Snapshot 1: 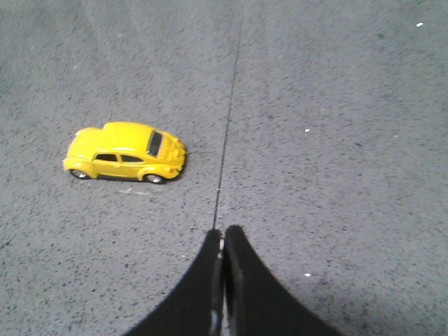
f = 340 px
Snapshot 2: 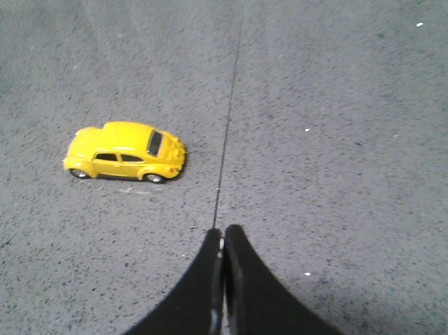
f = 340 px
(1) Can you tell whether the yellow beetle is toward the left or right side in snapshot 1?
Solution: Left
